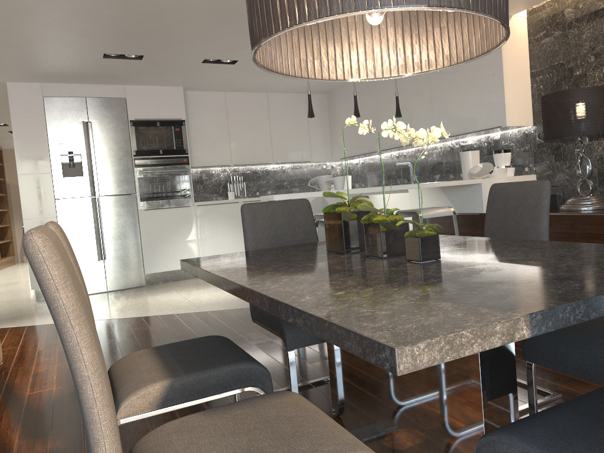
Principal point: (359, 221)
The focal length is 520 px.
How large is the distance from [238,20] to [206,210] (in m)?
3.07

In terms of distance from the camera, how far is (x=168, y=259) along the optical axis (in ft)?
21.8

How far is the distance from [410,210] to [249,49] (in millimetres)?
2592

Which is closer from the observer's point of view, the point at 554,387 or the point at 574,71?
the point at 554,387

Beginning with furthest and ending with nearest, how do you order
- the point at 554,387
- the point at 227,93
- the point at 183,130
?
the point at 227,93 → the point at 183,130 → the point at 554,387

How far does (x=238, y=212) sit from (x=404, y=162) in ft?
7.70

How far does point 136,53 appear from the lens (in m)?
5.10

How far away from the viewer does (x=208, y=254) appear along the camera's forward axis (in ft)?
22.6

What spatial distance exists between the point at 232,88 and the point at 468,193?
381 cm

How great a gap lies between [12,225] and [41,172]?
6642 millimetres

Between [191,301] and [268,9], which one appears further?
[191,301]

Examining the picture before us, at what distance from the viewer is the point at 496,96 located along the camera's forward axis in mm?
4921

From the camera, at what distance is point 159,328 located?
419 centimetres

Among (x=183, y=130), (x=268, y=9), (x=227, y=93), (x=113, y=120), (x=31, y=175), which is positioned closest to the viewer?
(x=268, y=9)

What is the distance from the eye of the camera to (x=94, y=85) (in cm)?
621

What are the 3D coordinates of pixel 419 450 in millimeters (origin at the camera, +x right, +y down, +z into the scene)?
(179, 680, 1540)

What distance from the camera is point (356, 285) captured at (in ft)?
4.00

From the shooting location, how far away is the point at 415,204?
5.63 metres

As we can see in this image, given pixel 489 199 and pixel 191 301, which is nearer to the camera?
pixel 489 199

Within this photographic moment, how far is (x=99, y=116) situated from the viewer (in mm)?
6235

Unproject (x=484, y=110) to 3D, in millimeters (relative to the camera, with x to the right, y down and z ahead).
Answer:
(1228, -1089, 5073)

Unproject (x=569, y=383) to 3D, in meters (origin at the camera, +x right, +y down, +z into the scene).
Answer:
(0.99, 0.76, 2.45)

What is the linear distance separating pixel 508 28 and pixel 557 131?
2.79 m
